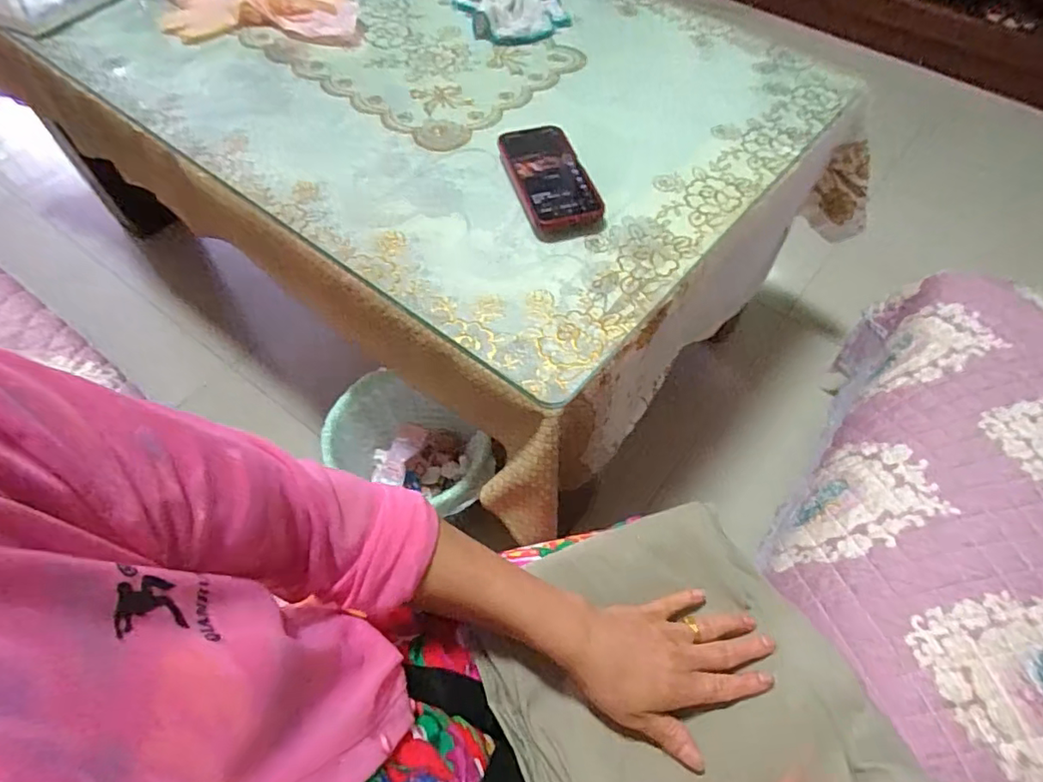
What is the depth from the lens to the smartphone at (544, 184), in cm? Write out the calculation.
Edges: (526, 129), (576, 237)
True size across the view ≈ 13.1 cm
Size in pixels = √((576 − 526)² + (237 − 129)²) = 119 px
Focal length ≈ 560 px
Distance from the camera = focal length × true size / size in pixels = 560 × 13.1 / 119 = 61.6 cm
